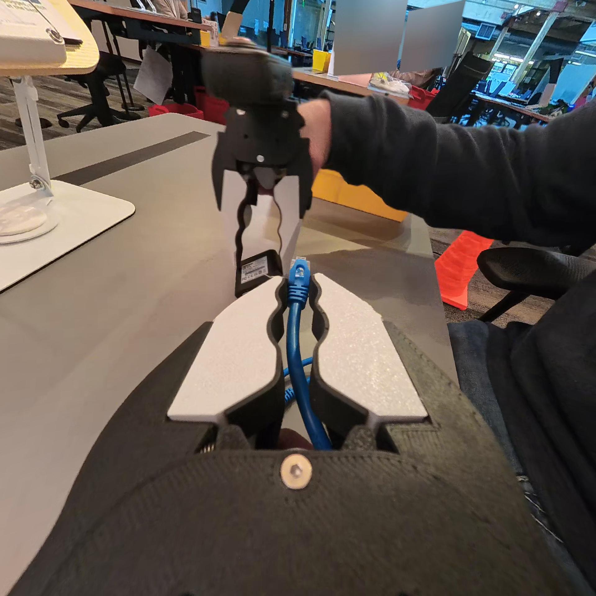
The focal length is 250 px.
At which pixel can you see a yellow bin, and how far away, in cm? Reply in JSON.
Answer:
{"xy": [354, 193], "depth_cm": 46.2}

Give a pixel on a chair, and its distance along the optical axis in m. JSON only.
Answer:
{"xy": [532, 274], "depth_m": 0.294}

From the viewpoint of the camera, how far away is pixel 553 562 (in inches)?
1.64

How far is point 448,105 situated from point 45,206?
8.953 ft

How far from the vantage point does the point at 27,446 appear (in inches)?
6.48

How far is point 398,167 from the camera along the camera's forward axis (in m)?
0.299

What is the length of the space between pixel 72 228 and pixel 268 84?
31.5 centimetres

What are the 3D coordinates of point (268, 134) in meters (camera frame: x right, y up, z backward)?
(-0.027, 0.150, -0.229)

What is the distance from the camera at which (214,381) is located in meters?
0.071

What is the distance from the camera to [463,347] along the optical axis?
0.313 meters

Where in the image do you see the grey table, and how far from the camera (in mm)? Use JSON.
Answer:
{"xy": [145, 290], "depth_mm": 271}

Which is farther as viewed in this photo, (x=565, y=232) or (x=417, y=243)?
(x=417, y=243)

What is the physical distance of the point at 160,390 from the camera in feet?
0.225

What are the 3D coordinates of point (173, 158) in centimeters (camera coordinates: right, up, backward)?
(-26.1, 29.3, -52.5)

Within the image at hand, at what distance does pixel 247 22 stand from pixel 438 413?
23.251 feet

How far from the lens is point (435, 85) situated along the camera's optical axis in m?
2.397

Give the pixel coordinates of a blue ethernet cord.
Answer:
[295, 338]

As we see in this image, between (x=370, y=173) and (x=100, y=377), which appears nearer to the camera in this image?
(x=100, y=377)

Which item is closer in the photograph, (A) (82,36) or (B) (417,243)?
(A) (82,36)

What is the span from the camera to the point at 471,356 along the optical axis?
30.2cm

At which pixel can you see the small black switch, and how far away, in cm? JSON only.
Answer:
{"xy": [256, 271], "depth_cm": 27.3}
